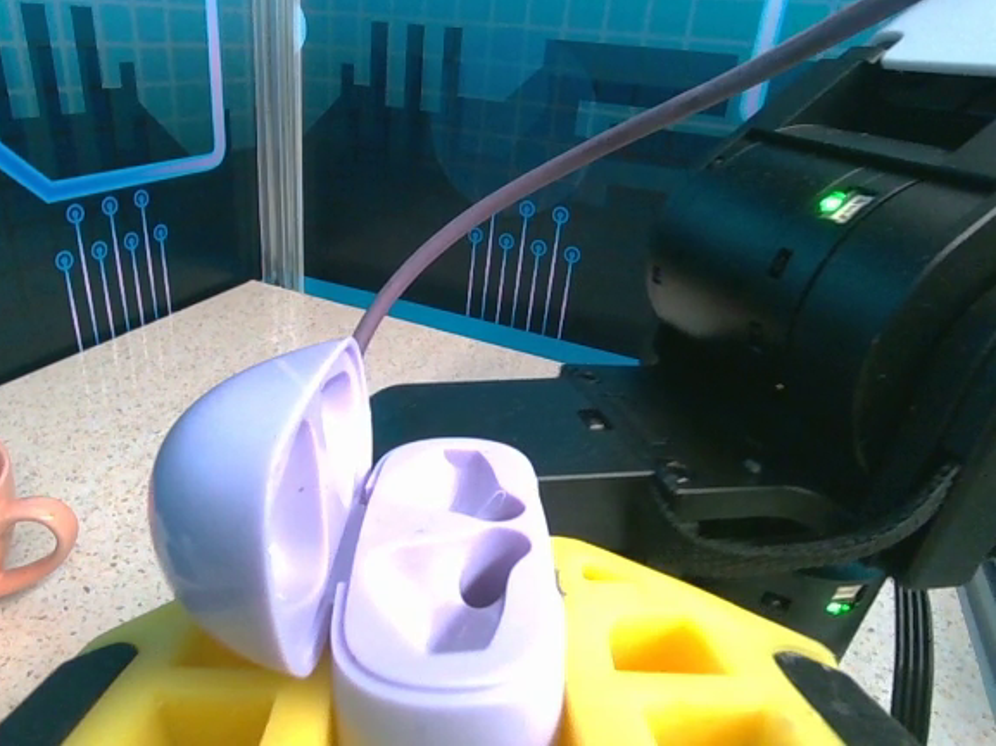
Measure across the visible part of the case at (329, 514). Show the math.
Physical size ≈ 4.1 cm
Edges: (196, 403), (561, 707)
Size in the image = √((561 - 196)² + (707 - 403)²) = 475 px
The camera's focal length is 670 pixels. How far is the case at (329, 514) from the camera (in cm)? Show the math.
Depth = focal length · physical size / size in the image = 670 · 4.1 / 475 = 5.8 cm
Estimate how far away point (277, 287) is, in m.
0.81
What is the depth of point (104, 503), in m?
0.44
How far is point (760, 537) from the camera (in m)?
0.12
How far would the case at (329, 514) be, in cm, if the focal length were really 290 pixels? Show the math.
Depth = focal length · physical size / size in the image = 290 · 4.1 / 475 = 2.5 cm
